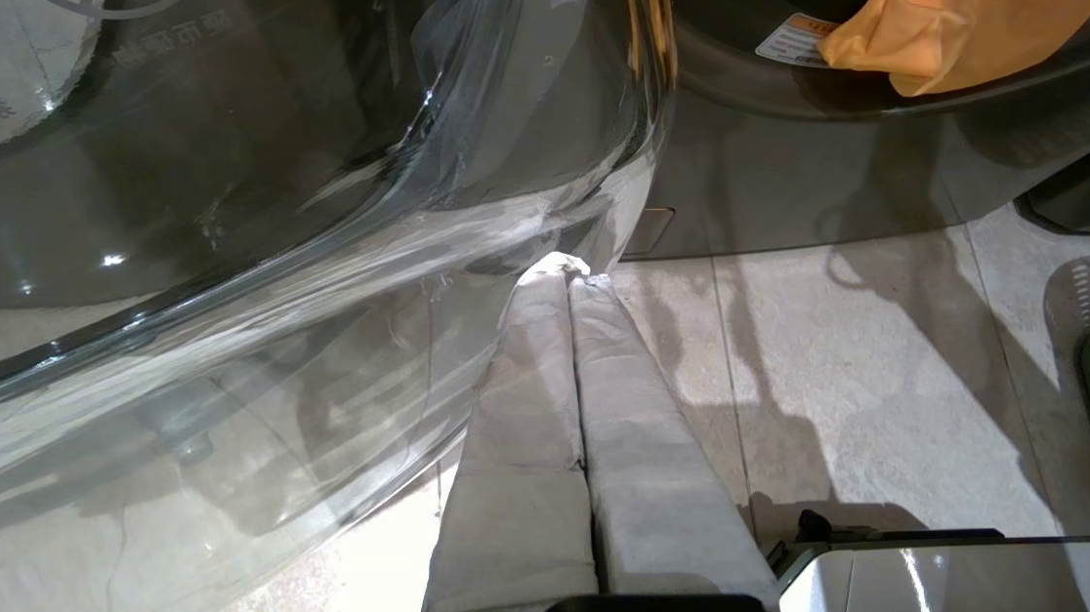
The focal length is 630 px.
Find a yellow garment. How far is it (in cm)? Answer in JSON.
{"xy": [963, 21], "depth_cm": 40.1}
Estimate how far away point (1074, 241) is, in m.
0.78
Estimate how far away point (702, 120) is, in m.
0.48
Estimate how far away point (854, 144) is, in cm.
52.6
